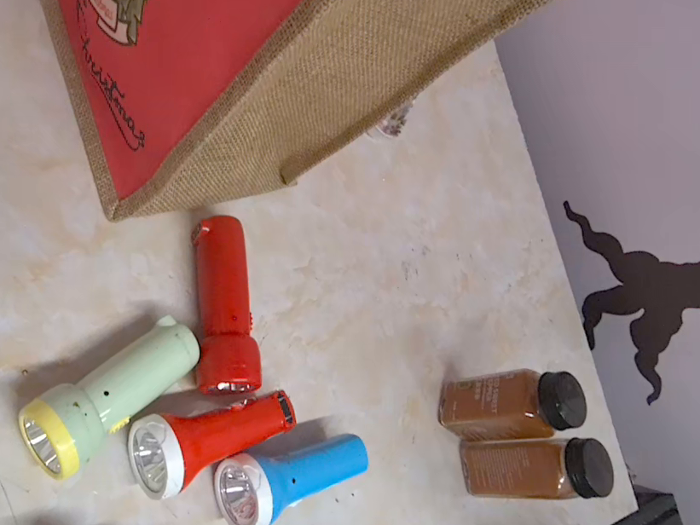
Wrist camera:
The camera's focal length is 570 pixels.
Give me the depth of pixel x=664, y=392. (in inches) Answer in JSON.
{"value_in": 33.0}

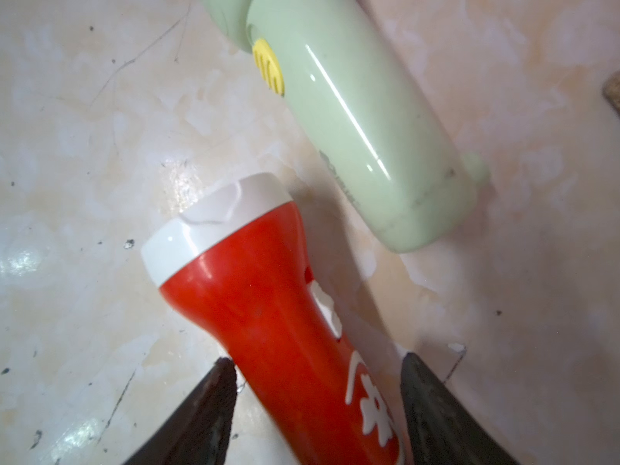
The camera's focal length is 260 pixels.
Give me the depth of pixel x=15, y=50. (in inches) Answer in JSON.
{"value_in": 4.6}

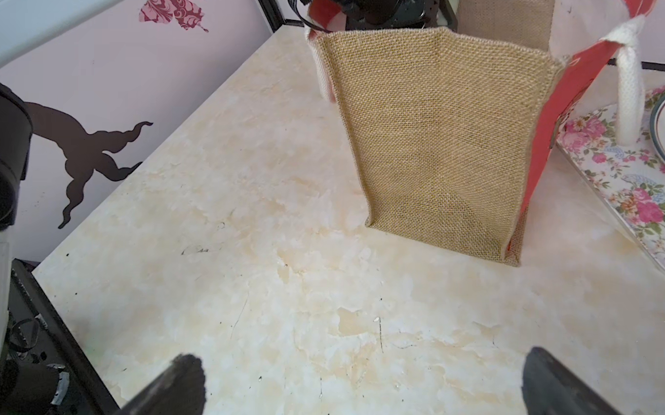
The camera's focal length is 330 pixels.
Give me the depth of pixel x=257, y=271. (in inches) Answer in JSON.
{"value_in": 18.3}

